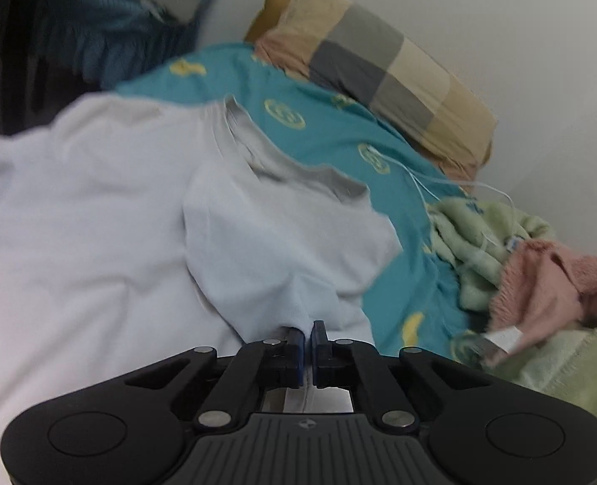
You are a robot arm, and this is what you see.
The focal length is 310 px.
<question>So how far away from us is the point at (x=554, y=194) in this picture?</question>
<answer>85.2 centimetres</answer>
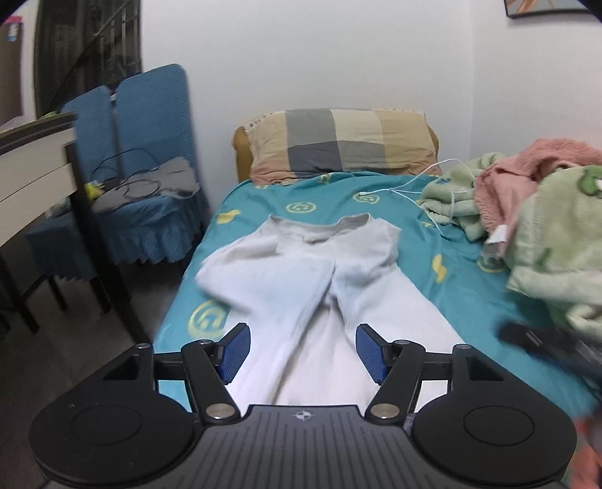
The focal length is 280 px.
<question>So how far away from us is the point at (x=458, y=76) in this picture?</question>
<answer>96.2 centimetres</answer>
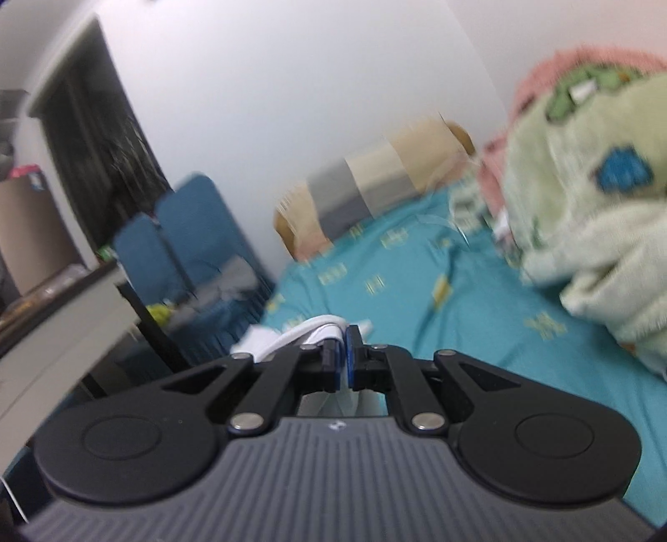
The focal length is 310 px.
<question>So how far away from us is the point at (x=535, y=491) in this picture?</question>
<answer>3.1 centimetres</answer>
